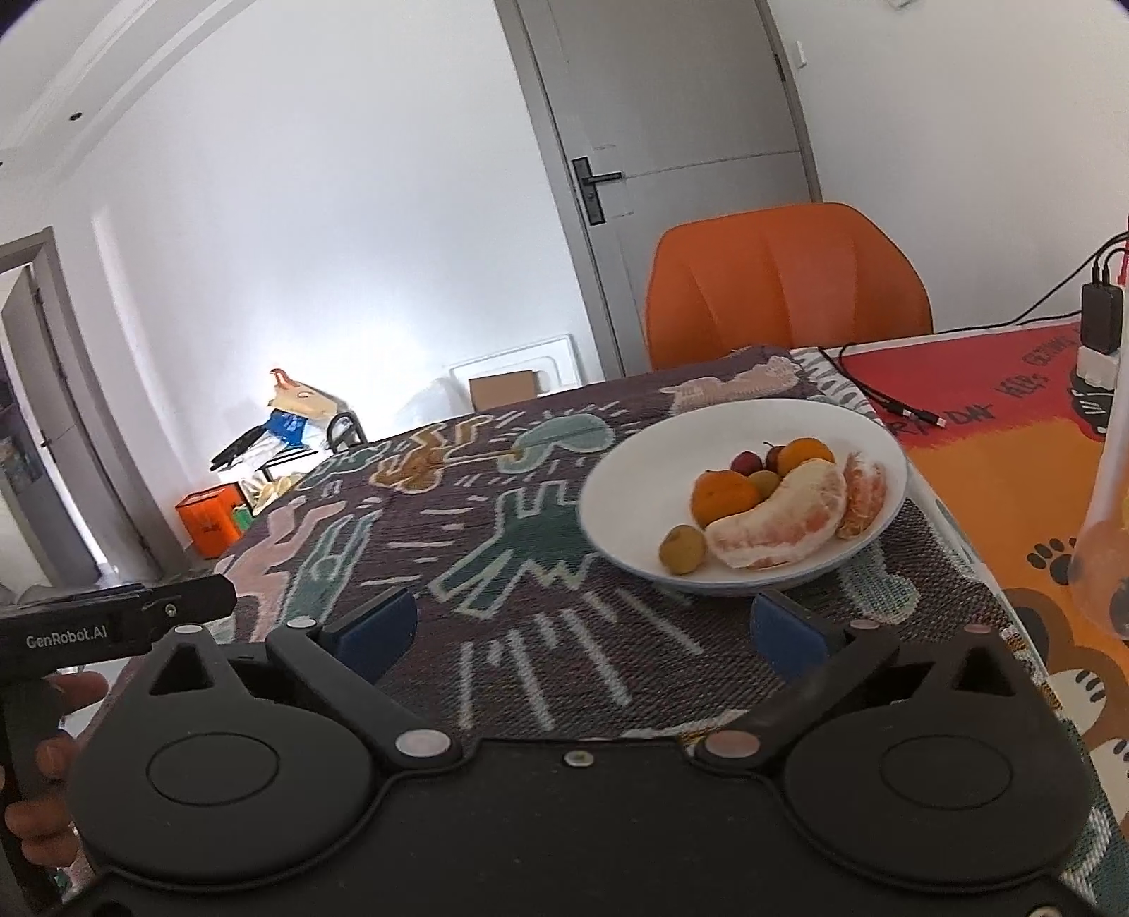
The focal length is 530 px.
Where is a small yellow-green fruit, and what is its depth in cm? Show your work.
Location: (683, 549)
Edge pixels: (662, 564), (703, 536)
Size in the image = √((703 - 662)² + (564 - 536)²) = 50 px
True size ≈ 2.7 cm
Distance from the camera = focal length · true size / size in the image = 530 · 2.7 / 50 = 28.6 cm
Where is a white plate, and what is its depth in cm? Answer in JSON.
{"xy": [636, 466], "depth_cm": 36.7}
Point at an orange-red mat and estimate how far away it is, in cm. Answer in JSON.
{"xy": [1003, 438], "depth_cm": 31.7}
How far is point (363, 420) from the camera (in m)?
1.991
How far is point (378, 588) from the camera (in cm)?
36.7
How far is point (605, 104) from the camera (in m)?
1.399
